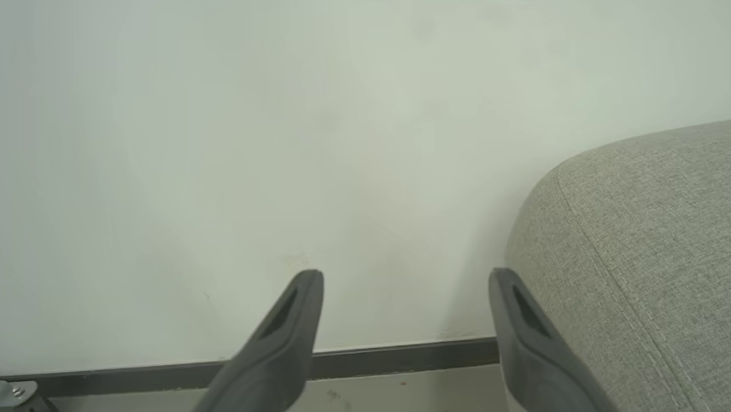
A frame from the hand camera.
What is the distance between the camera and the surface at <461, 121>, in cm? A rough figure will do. 41cm
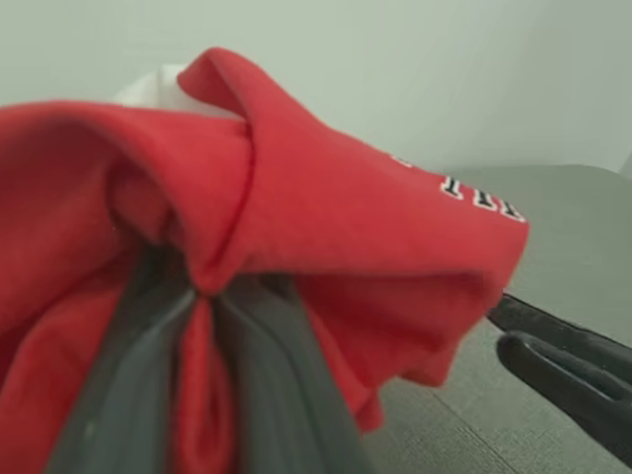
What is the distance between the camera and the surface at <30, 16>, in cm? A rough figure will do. 45cm
